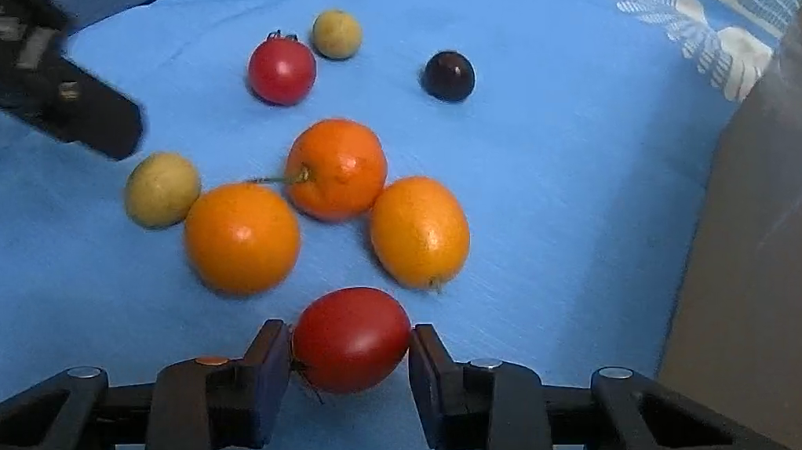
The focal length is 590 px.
With a barrier placed midway between the red tomato at (349,339) and the small yellow fruit at (162,187), which side of it in the image, left or right, would the arm reach to grab the red tomato at (349,339)?
Answer:
right
In a camera coordinate system whose z axis points into the scene, would the red tomato at (349,339) sit at a lower z than the small yellow fruit at (162,187)?
Answer:
yes
Rotate this picture by 180°. Which side is the small yellow fruit at (162,187) on relative to the red tomato at (349,339), left or right?
Answer:
right
Splitting the image down the middle, would the right piece hold more or less of the orange fruit at (240,230) than the left piece?
Answer:
less
Which has less clearance from the photo's top edge, the orange fruit at (240,230) or the red tomato at (349,339)?
Answer:
the orange fruit
